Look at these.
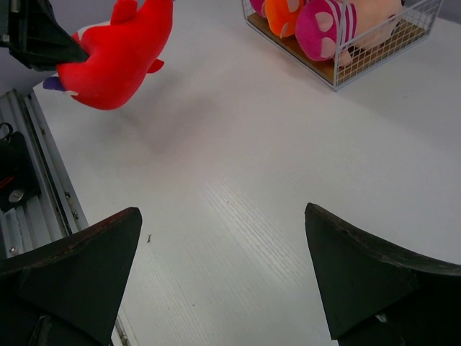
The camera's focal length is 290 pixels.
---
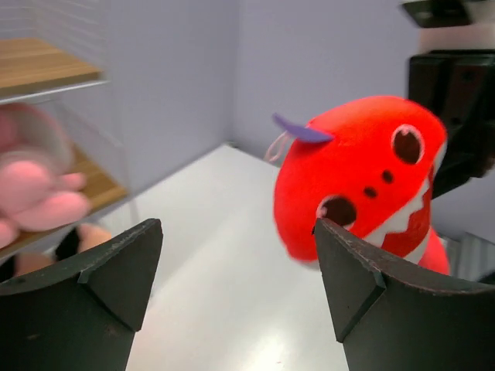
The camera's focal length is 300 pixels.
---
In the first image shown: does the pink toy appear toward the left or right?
Right
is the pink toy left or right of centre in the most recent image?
Left
